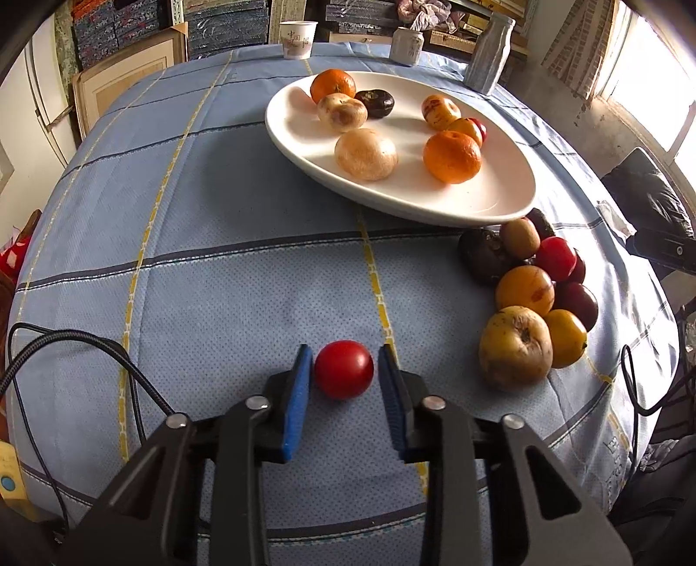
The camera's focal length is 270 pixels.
<question>quick q: point (518,463) farther from cam than point (156,310)?</question>
<answer>No</answer>
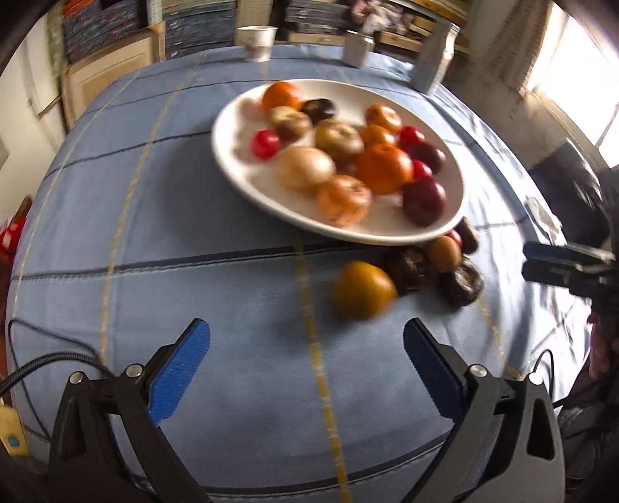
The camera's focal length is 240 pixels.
<question>quick q: point (371,380) farther from cam than point (424,248)?</question>
<answer>No</answer>
